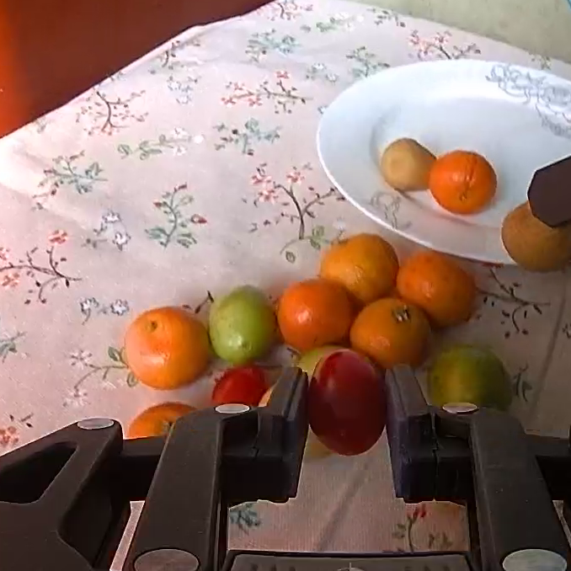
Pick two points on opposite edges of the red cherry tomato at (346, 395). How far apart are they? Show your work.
True size: about 2.5 cm
Opposite edges: (346, 349), (346, 455)
Size in pixels = 455 - 349 = 106 px
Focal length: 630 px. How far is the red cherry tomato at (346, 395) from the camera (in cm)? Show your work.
Distance = focal length * true size / size in pixels = 630 * 2.5 / 106 = 14.9 cm
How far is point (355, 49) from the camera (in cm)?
46.9
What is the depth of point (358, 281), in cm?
25.4
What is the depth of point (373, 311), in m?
0.238
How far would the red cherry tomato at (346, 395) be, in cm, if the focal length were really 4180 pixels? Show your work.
Distance = focal length * true size / size in pixels = 4180 * 2.5 / 106 = 98.6 cm
